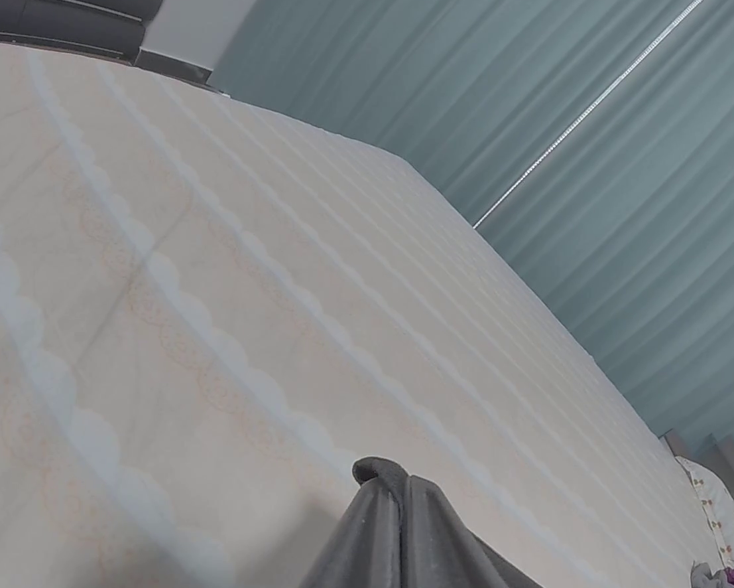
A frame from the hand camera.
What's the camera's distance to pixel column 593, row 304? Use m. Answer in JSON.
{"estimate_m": 1.196}
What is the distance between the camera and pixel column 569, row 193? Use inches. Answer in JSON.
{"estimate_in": 45.1}
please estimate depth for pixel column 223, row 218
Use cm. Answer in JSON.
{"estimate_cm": 24.5}
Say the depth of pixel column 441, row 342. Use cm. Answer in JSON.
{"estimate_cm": 32.7}
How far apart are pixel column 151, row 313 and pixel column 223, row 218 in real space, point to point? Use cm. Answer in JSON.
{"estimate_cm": 11.2}
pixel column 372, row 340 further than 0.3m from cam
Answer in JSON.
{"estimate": false}
